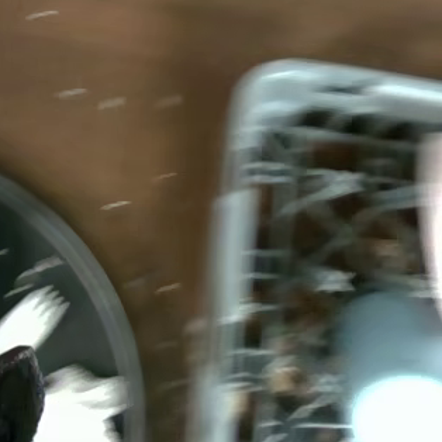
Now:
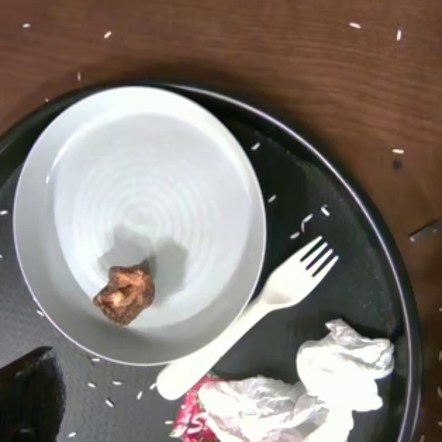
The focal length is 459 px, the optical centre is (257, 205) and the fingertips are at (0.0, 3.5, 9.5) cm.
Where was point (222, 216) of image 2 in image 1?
out of view
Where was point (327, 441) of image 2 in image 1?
out of view
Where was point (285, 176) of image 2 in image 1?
[11, 230]
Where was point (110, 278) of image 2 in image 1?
out of view
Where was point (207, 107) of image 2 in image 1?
out of view
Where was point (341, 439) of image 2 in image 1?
out of view
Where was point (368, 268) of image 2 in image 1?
[96, 313]
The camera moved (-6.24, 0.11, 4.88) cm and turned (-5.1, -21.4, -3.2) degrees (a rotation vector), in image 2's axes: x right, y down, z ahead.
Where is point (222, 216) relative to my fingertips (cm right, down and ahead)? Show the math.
In image 1: out of view, so can't triangulate
Depth by eye ≈ 30.9 cm
Right of the camera = (x - centre x) × depth / focal length = (222 - 257) × 30.9 / 459 = -2.4 cm
Down from the camera = (y - centre y) × depth / focal length = (216 - 205) × 30.9 / 459 = 0.7 cm
Offset = (right, down, depth) - fingertips = (-2.4, 0.7, 30.9) - (0.0, 3.5, 9.5) = (-2.4, -2.8, 21.4) cm
Between the fingers? no
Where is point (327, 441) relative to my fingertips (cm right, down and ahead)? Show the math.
In image 1: out of view, so can't triangulate
Depth by eye ≈ 27.5 cm
Right of the camera = (x - centre x) × depth / focal length = (327 - 257) × 27.5 / 459 = 4.2 cm
Down from the camera = (y - centre y) × depth / focal length = (441 - 205) × 27.5 / 459 = 14.1 cm
Offset = (right, down, depth) - fingertips = (4.2, 14.1, 27.5) - (0.0, 3.5, 9.5) = (4.2, 10.6, 18.0) cm
Between the fingers? no
